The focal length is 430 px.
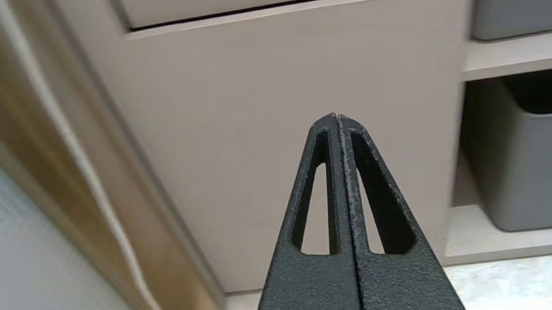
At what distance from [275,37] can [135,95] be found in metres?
0.177

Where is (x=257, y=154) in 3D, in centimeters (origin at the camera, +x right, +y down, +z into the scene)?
(-2.3, -0.2, 55.9)

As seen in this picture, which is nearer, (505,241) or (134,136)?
(134,136)

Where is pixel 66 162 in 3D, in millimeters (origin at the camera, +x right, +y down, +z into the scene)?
(-246, 8, 514)

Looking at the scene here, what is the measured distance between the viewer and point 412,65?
464mm

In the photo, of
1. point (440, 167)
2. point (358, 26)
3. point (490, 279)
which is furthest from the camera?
point (490, 279)

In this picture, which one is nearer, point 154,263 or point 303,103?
point 303,103

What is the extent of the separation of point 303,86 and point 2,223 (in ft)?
1.129

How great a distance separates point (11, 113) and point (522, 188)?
712mm

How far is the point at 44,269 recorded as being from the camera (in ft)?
1.611

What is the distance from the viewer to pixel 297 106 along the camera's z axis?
0.506m

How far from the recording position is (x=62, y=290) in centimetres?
51.8

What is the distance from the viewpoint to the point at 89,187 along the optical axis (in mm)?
545

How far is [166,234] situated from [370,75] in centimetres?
36.6

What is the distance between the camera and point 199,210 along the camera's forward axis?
639 mm

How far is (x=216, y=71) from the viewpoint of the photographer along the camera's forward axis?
18.61 inches

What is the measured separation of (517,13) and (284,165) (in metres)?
0.343

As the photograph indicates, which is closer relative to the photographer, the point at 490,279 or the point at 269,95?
the point at 269,95

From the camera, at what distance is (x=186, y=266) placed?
2.222 feet

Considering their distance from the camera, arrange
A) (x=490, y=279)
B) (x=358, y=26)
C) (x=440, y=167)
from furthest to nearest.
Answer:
(x=490, y=279)
(x=440, y=167)
(x=358, y=26)

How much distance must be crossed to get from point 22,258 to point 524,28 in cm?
63.1

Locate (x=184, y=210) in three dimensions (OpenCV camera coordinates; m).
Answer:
(-0.135, 0.082, 0.639)

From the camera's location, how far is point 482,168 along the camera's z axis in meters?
0.776
